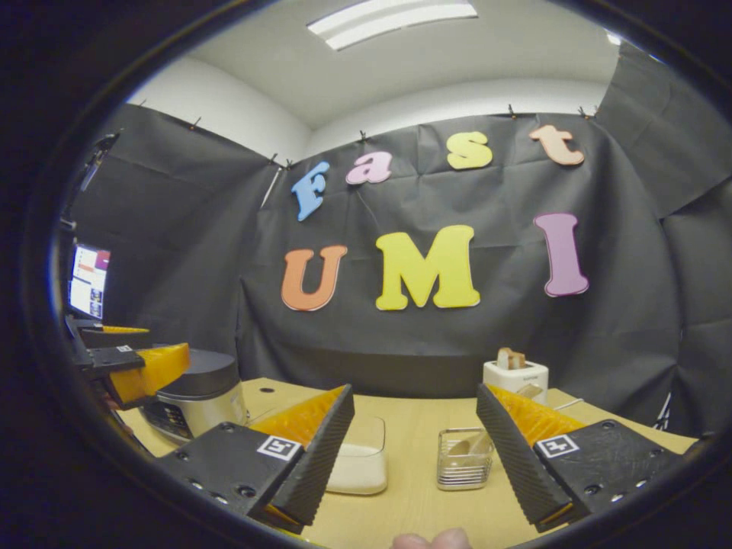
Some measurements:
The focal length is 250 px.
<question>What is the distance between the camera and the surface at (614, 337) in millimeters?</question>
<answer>It's about 455 millimeters away.</answer>
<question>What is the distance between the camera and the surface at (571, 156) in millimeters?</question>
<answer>It's 632 millimeters away.</answer>
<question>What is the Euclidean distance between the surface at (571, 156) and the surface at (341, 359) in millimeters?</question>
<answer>Somewhere around 1277 millimeters.</answer>
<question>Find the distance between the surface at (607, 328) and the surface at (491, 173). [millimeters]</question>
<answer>760 millimeters or so.</answer>
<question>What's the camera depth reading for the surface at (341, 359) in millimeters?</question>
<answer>Looks like 870 millimeters.</answer>
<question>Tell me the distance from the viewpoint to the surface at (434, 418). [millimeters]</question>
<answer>It's roughly 557 millimeters from the lens.</answer>
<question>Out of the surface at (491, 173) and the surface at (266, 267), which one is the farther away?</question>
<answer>The surface at (266, 267), by depth.</answer>
